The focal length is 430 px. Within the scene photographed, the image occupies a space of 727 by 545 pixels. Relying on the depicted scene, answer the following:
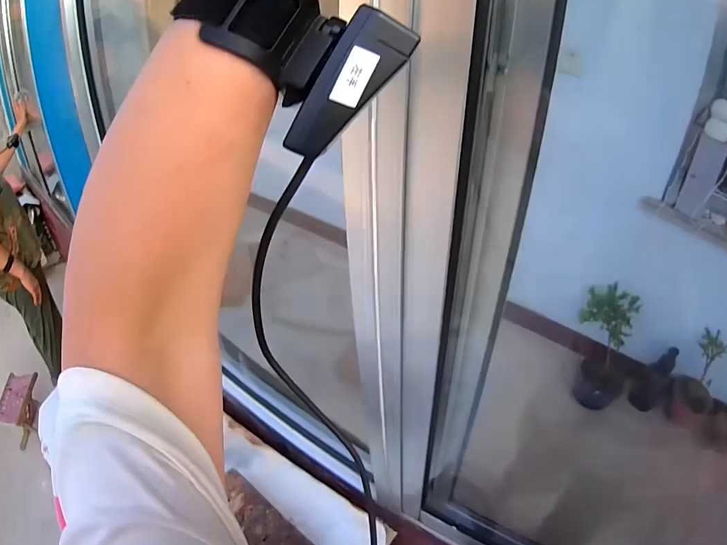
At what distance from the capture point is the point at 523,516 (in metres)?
1.108

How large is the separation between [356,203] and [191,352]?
18.4cm

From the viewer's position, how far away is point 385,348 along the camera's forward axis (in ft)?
1.316

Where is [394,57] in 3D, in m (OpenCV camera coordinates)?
(0.010, -0.090, 0.160)

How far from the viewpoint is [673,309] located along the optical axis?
1.296m

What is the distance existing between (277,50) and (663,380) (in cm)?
174.5

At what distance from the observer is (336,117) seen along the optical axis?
16.8 cm

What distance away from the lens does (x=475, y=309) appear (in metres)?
0.345

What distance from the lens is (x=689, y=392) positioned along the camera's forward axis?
1.250m

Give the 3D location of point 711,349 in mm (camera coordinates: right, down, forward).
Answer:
(1287, 260, 1174)

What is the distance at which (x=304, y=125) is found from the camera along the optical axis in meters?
0.167

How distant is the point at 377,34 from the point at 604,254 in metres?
1.837

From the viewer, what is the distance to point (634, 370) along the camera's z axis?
56.33 inches

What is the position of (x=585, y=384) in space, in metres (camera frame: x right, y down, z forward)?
(0.876, 0.439, 1.478)

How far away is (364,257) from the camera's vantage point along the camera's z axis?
34.2cm
